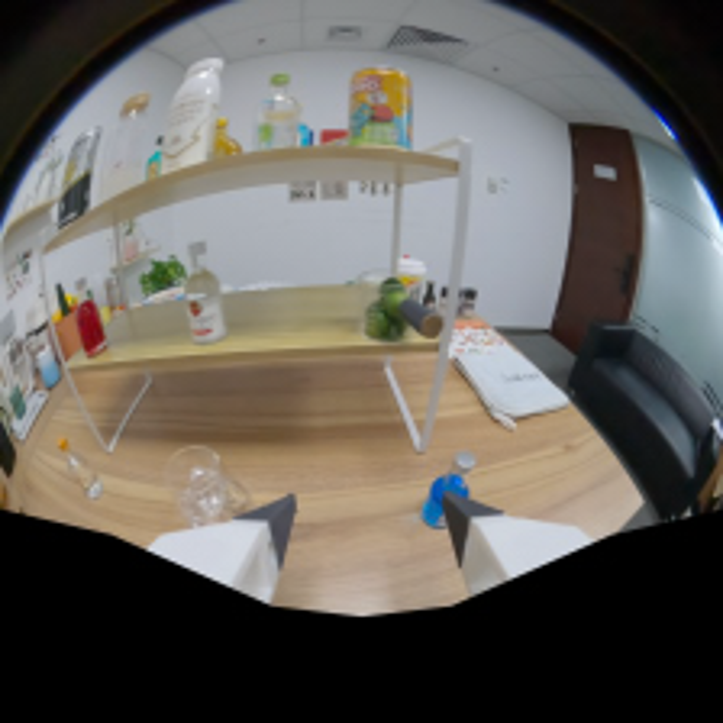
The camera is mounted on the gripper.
* **the surface at (x=282, y=185) observed depth:** 5.3 ft
* **front-most of the surface at (x=179, y=305), the surface at (x=463, y=456):** The surface at (x=463, y=456)
* **estimated 3D distance, the surface at (x=582, y=256) to the surface at (x=179, y=305):** 10.2 ft
* **the surface at (x=495, y=211) distance from the surface at (x=282, y=185):** 5.5 ft
* **sensor-to-surface at (x=582, y=256) distance:** 6.5 ft
* **range the surface at (x=521, y=162) to the surface at (x=463, y=456):** 8.7 ft
* **camera range to the surface at (x=259, y=518):** 0.3 ft
